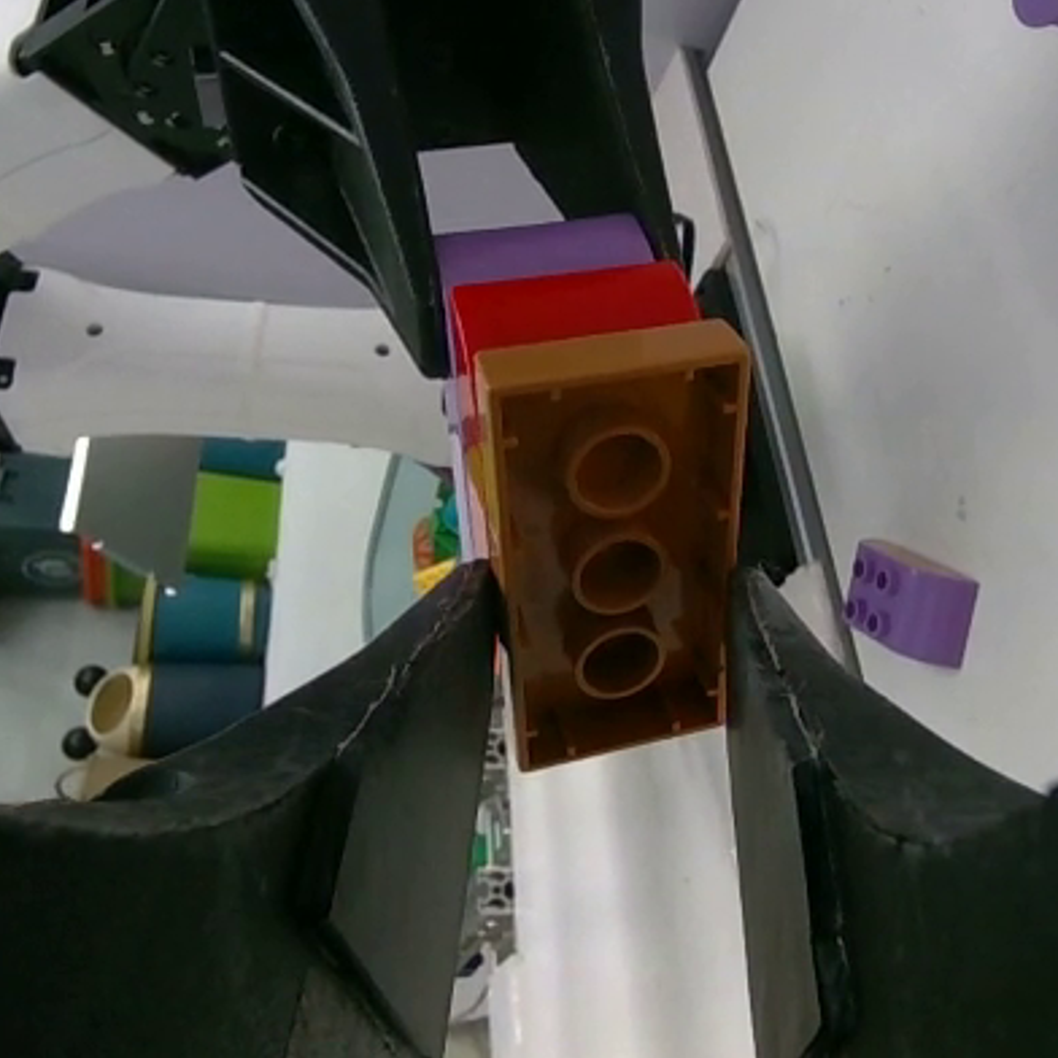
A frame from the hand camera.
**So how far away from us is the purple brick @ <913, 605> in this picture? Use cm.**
37.5

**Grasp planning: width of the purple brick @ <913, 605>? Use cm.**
3.4

